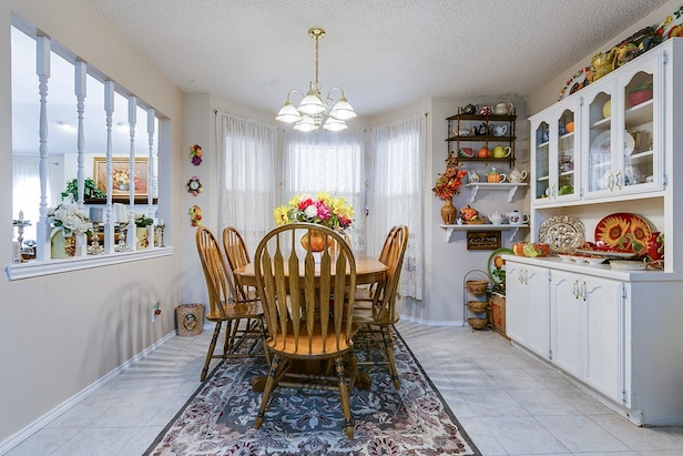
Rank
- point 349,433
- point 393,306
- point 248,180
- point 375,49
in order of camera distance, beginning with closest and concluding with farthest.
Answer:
point 349,433 → point 393,306 → point 375,49 → point 248,180

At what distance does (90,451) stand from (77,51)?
2.20 m

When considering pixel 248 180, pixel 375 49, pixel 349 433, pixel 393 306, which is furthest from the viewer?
pixel 248 180

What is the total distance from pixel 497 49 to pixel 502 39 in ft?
0.51

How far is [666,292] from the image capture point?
1.83 metres

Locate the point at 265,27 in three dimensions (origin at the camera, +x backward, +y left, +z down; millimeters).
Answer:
(-2442, 531, -1405)

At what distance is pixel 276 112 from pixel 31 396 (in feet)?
11.4

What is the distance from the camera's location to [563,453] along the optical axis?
63.2 inches

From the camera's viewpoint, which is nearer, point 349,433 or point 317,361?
point 349,433

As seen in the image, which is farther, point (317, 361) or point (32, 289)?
point (317, 361)

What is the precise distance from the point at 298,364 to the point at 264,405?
1.95 feet

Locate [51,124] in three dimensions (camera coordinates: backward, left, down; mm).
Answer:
(-4854, 4009, -1428)

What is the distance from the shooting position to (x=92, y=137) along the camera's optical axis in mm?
5348

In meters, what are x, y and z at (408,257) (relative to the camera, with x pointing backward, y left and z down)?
(-3.96, -0.76, 0.34)

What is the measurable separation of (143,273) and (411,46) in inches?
110

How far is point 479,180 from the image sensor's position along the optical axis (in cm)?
372

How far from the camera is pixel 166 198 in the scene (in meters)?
3.36

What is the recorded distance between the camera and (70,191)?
17.3 ft

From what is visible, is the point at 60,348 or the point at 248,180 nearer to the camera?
the point at 60,348

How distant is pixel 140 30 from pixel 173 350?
2502 mm

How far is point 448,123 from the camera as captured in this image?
3.77m

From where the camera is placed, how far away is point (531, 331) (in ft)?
8.87

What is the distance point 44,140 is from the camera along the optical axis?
6.31 ft
